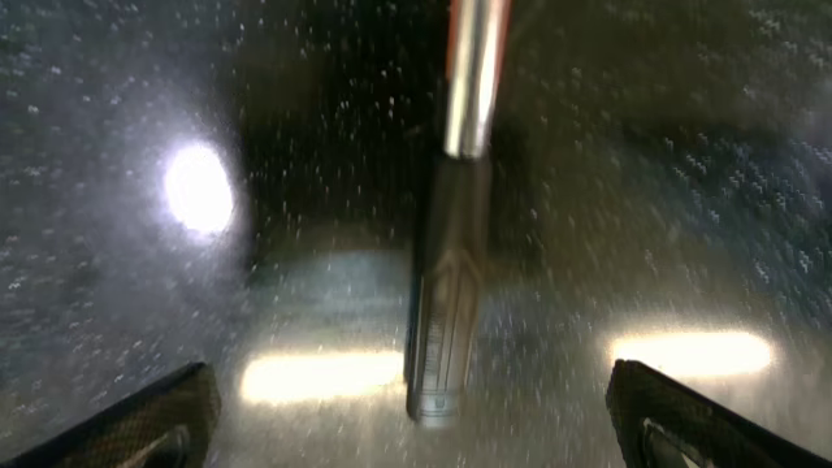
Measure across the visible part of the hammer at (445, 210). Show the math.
Real size ≈ 1.8 cm
Endpoints: (417, 208), (488, 215)
Size in pixels = √((488 - 417)² + (215 - 208)²) = 71 px
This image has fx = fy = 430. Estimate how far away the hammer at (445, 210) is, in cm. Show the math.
Depth = focal length × real size / size in pixels = 430 × 1.8 / 71 = 10.9 cm
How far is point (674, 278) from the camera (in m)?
0.124
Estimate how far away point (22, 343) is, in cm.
11.5
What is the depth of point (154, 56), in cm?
8.9
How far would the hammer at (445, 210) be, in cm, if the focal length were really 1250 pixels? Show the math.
Depth = focal length × real size / size in pixels = 1250 × 1.8 / 71 = 31.7 cm
